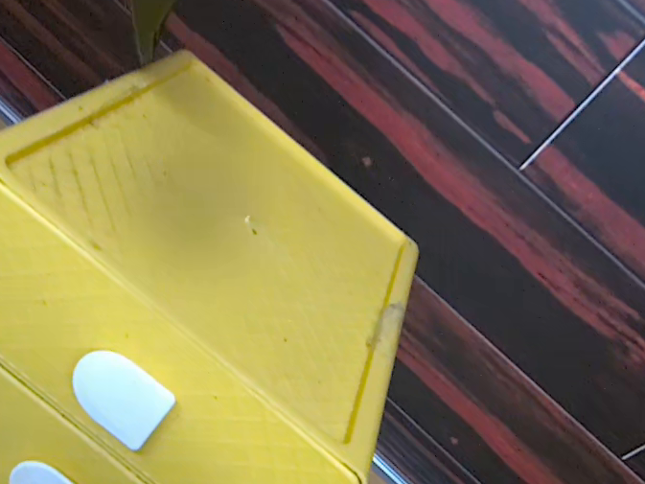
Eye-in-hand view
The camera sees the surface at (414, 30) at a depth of 53.0 centimeters.
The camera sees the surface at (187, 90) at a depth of 36.9 centimeters.
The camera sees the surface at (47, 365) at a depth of 24.5 centimeters.
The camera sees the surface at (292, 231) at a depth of 33.6 centimeters.
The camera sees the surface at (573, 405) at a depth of 58.4 centimeters.
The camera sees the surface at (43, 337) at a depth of 24.0 centimeters.
